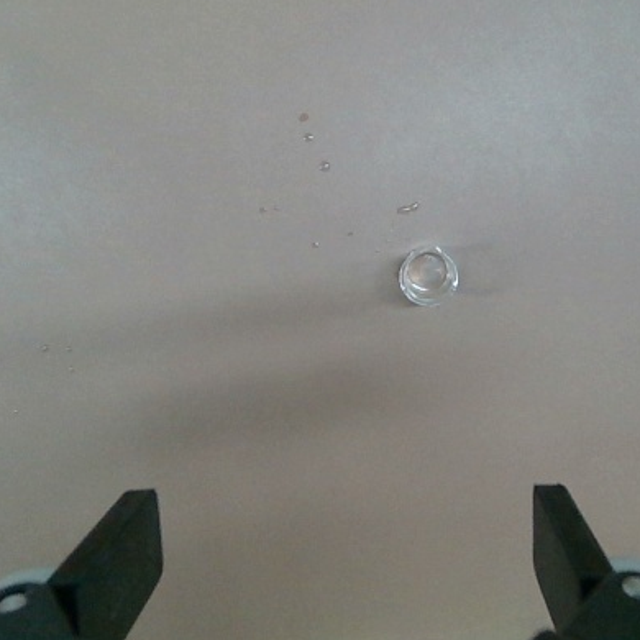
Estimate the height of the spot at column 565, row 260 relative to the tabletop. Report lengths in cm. About 0.0 cm
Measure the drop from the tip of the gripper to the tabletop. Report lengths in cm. About 45.2 cm
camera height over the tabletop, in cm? About 60.8 cm
